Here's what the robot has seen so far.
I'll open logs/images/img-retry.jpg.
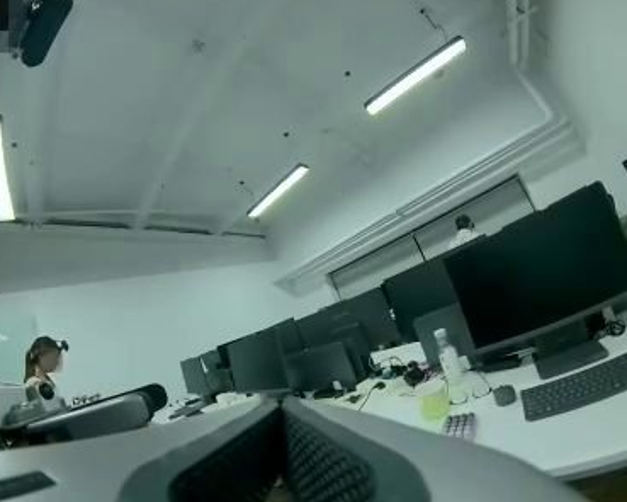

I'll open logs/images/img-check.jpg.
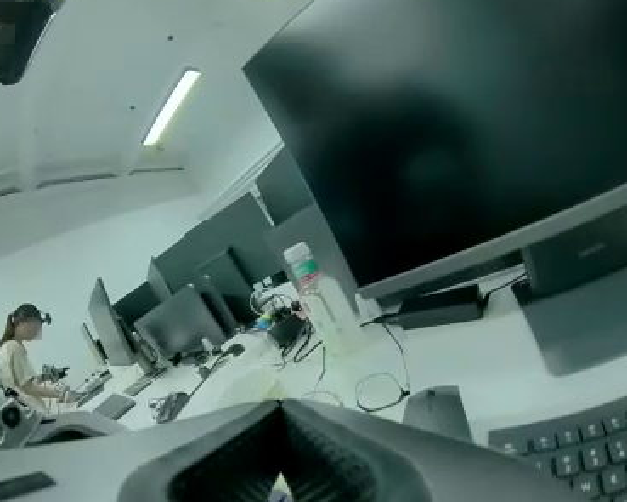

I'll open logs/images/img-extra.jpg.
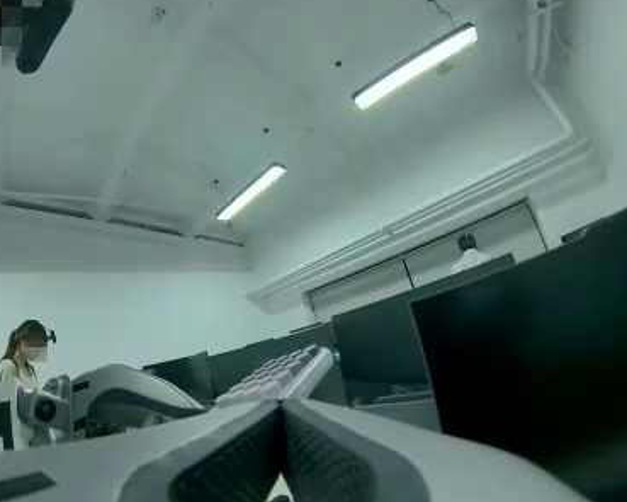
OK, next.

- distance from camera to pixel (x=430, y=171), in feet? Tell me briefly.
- In this image, the depth of pixel (x=430, y=171) is roughly 10.2 feet.
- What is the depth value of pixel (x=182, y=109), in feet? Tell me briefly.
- Measured from the camera, pixel (x=182, y=109) is 7.3 feet away.
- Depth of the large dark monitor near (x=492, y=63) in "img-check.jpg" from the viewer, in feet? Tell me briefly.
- The large dark monitor near (x=492, y=63) in "img-check.jpg" is at a depth of 0.6 feet.
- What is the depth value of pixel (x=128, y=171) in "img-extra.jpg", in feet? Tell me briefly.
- Pixel (x=128, y=171) in "img-extra.jpg" lies at roughly 8.7 feet from the camera.
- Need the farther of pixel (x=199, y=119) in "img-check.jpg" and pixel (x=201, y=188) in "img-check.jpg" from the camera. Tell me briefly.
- Comparing pixel (x=199, y=119) in "img-check.jpg" with pixel (x=201, y=188) in "img-check.jpg", the object at greater depth is pixel (x=201, y=188) in "img-check.jpg".
